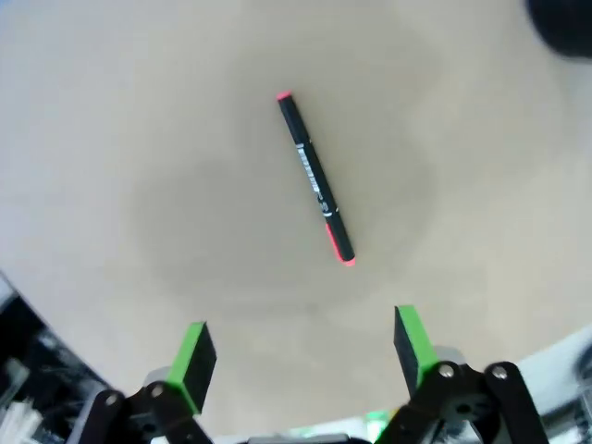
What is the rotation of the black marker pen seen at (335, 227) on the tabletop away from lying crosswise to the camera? Approx. 69°
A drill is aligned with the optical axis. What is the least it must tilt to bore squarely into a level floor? Approx. 30°
